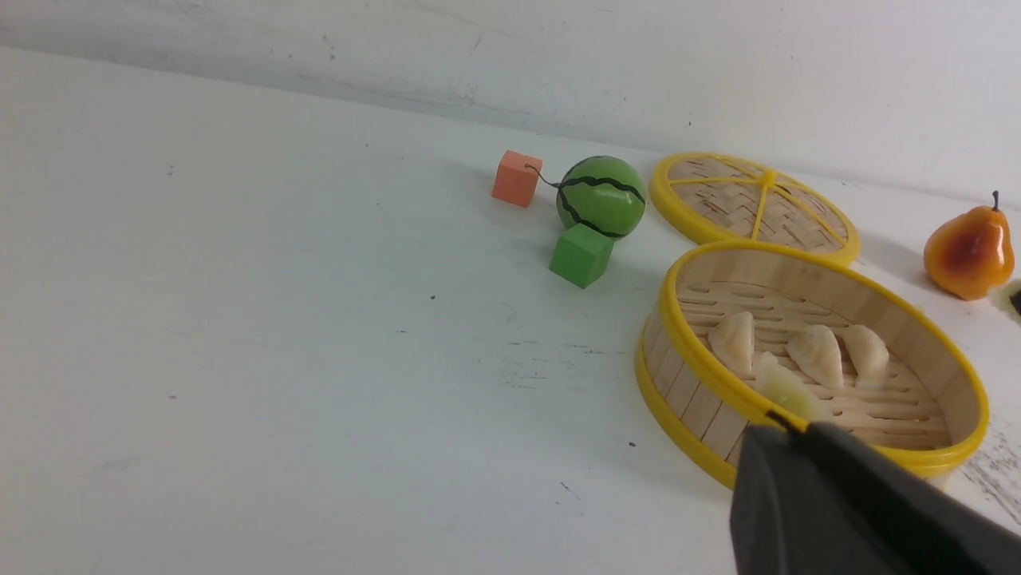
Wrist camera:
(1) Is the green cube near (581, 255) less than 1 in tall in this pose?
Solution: no
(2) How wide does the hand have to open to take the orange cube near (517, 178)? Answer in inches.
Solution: 1.5
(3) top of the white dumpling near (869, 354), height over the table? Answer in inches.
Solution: 2.0
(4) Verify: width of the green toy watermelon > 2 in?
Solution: yes
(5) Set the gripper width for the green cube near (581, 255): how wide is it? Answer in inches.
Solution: 1.8
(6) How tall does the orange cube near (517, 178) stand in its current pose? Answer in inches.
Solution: 1.6
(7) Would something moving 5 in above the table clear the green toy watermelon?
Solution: yes
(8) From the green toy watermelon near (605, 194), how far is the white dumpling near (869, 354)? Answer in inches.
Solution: 9.2
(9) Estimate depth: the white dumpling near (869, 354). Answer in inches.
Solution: 20.3
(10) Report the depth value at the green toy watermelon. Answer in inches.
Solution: 23.5
